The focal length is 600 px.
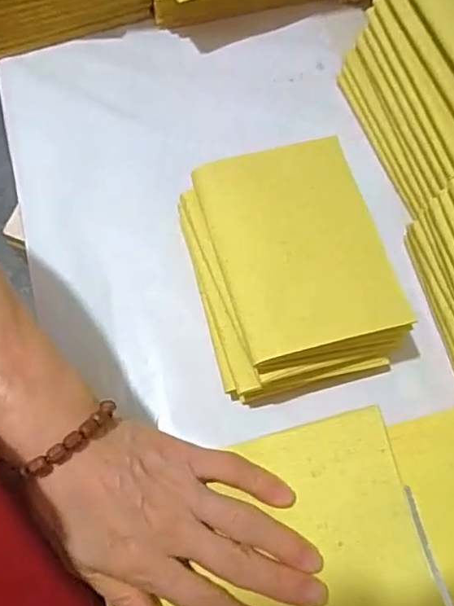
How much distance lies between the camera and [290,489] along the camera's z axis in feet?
0.994

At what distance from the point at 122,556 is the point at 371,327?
0.211 meters

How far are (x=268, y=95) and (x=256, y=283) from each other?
0.727ft

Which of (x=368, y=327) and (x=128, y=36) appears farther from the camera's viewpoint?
(x=128, y=36)

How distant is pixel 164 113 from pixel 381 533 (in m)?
0.400

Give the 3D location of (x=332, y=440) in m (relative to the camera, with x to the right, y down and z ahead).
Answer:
(0.055, 0.072, 0.309)

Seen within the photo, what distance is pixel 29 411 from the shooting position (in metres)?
0.269

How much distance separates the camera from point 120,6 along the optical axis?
1.816 ft

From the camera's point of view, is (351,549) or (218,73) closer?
(351,549)

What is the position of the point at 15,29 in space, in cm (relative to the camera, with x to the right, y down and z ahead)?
(-18.8, -24.1, 53.8)

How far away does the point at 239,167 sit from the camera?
1.443 feet

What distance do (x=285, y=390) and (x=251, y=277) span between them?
85mm

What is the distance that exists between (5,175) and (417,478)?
56.41 inches

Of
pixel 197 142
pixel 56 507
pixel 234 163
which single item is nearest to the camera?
pixel 56 507

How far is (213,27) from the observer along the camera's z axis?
1.932 ft

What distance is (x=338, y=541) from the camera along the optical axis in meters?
0.298

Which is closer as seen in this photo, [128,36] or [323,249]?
[323,249]

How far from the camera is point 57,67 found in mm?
549

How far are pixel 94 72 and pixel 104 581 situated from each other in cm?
44.0

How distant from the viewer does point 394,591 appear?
289 millimetres

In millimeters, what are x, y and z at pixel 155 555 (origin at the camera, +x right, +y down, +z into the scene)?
(-33, 118, 271)

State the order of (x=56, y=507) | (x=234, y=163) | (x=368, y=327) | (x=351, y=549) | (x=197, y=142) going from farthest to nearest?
(x=197, y=142) → (x=234, y=163) → (x=368, y=327) → (x=351, y=549) → (x=56, y=507)

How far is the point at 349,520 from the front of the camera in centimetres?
30.0
